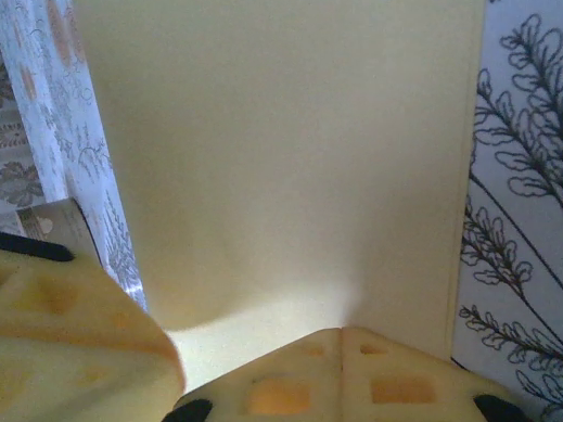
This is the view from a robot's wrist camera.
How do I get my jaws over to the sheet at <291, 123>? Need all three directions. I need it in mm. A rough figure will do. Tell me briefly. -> About 10 millimetres left, 47 millimetres up and 15 millimetres forward.
